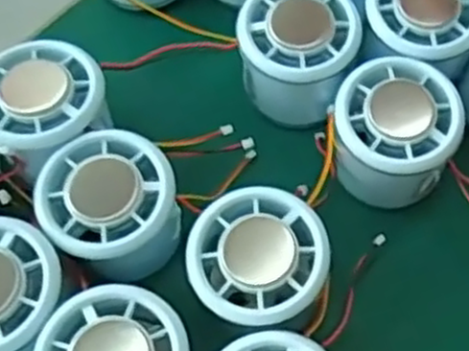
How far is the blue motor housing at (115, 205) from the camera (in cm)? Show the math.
Opposite edges: (111, 128), (111, 280)
True span ≈ 6.9 cm
Span in the image = 280 − 128 = 152 px
Focal length ≈ 740 px
Distance from the camera = focal length × true span ÷ span in the image = 740 × 6.9 ÷ 152 = 33.6 cm
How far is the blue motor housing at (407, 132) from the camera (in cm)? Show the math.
Opposite edges: (398, 56), (398, 209)
True span ≈ 7.3 cm
Span in the image = 209 − 56 = 153 px
Distance from the camera = focal length × true span ÷ span in the image = 740 × 7.3 ÷ 153 = 35.3 cm
